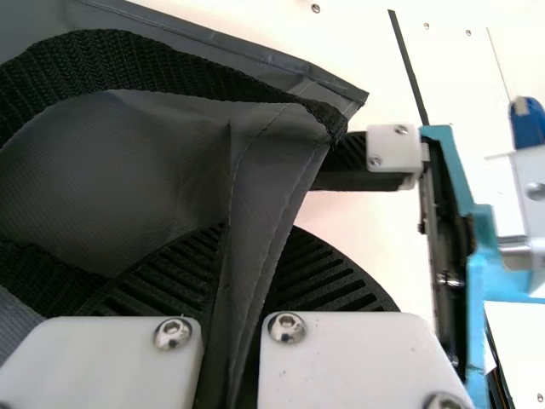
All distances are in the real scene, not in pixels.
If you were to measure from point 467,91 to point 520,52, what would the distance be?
170 millimetres

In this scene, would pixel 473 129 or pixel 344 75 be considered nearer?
pixel 344 75

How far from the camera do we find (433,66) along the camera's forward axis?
1.932 feet

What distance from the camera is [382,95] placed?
0.509 m

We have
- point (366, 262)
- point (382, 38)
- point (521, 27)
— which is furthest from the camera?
point (521, 27)

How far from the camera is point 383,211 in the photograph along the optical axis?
46.2 centimetres

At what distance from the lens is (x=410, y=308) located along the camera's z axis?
1.475 feet

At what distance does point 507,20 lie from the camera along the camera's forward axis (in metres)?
0.685

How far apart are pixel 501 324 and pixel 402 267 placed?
23.9cm

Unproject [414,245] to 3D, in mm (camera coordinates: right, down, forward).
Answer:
(204, 67, 477)

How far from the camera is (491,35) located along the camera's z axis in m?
0.713

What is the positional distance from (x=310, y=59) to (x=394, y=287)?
330mm

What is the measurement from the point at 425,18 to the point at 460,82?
135 millimetres

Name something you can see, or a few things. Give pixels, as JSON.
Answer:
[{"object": "gray bag", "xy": [157, 162]}]

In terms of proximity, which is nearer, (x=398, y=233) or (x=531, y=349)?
(x=398, y=233)

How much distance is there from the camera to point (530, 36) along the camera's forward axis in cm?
65.5

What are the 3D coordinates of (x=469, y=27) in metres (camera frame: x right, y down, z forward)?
(0.407, -0.355, 0.680)

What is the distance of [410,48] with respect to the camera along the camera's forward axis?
0.568 meters
